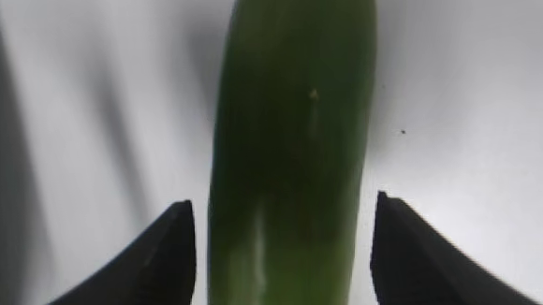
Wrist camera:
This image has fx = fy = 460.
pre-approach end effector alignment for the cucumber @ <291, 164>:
0.2 centimetres to the right, 2.0 centimetres up.
